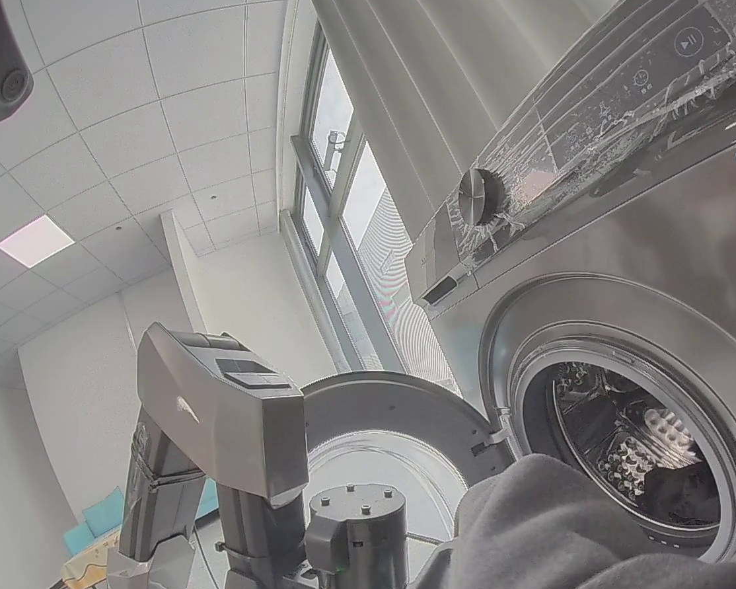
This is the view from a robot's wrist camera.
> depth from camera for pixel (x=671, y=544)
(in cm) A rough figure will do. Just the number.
24
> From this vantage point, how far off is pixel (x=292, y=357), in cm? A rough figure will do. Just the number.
389
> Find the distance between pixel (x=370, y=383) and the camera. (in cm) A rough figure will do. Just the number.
49
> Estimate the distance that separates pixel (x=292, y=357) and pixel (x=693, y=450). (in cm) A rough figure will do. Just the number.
382
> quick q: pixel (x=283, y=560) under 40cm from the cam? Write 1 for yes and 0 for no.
1
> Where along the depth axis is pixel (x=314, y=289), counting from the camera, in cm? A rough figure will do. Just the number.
403
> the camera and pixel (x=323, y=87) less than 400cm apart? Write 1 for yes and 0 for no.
1
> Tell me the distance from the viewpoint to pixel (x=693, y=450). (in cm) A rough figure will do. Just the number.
36
